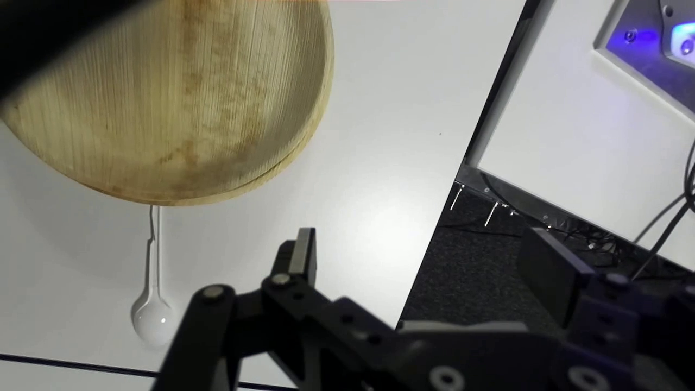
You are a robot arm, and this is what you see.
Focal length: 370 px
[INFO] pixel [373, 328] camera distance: 3 in.
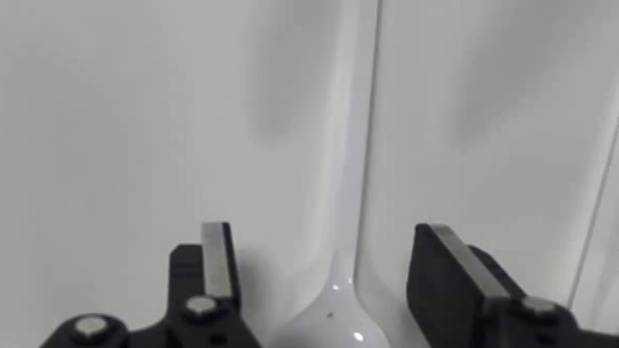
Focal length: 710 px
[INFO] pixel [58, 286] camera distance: 7 in.
